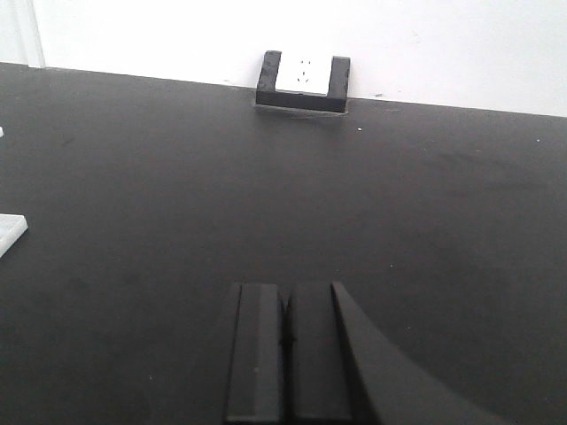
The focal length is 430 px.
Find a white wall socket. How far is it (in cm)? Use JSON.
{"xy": [304, 73], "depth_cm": 71.3}
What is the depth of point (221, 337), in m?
0.090
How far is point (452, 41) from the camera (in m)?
0.707
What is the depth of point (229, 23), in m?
0.744
